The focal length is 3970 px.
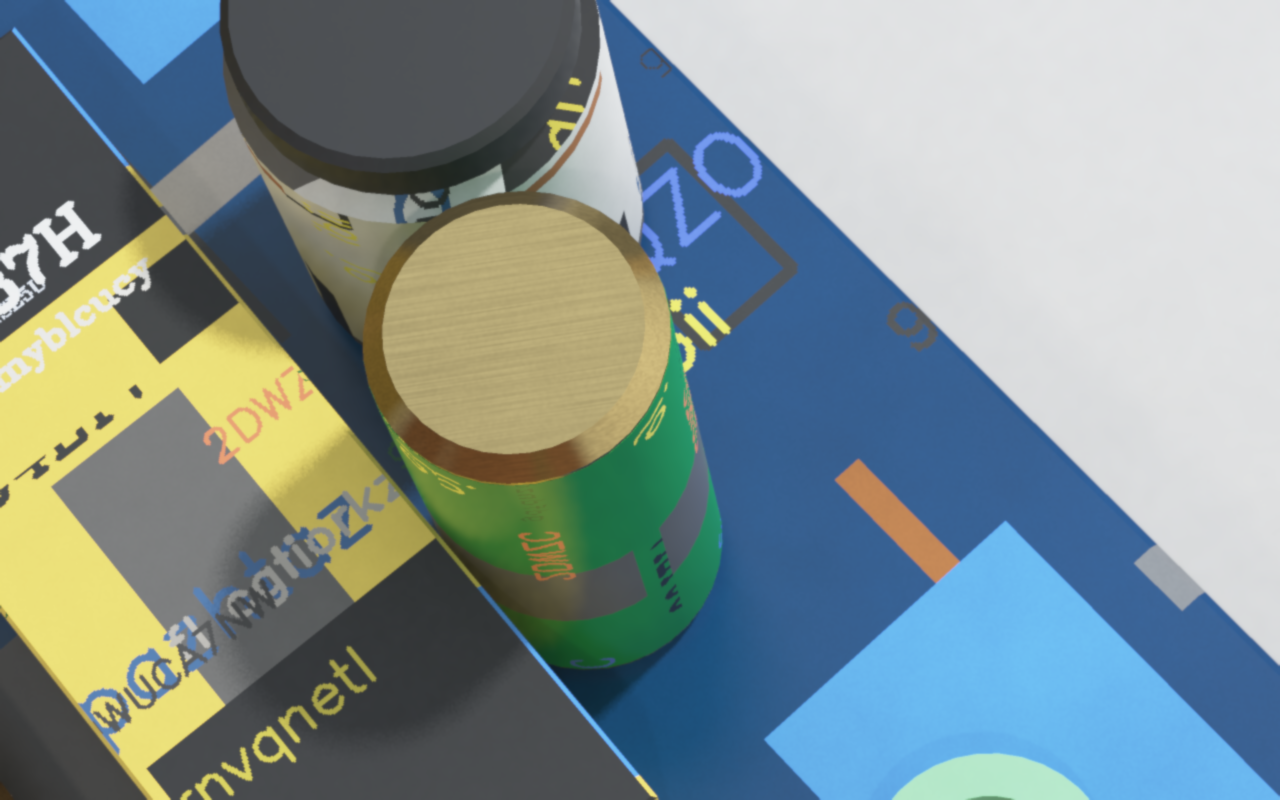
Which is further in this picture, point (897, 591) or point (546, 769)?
point (897, 591)

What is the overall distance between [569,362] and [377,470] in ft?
0.236

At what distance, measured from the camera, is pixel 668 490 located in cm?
71.4

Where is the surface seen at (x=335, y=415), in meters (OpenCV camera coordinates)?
(-0.056, 0.003, 0.734)

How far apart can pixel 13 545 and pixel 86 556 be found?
0.014m

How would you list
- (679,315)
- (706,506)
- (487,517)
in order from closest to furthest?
(487,517) < (706,506) < (679,315)

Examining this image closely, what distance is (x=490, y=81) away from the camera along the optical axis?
0.708 m

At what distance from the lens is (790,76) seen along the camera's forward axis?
5.657 ft

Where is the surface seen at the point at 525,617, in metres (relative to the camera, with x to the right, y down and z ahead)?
(-0.022, 0.041, 0.756)

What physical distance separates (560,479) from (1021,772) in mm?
136

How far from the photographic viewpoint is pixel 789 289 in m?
0.814

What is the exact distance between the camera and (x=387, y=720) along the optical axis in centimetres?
71.5

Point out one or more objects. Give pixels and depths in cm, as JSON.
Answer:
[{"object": "can", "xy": [549, 422], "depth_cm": 66.8}]

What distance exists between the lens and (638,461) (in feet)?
2.249

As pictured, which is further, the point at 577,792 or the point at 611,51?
the point at 611,51

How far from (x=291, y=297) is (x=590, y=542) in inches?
5.51

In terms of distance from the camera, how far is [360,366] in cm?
81.7

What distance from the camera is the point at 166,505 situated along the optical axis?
28.79 inches
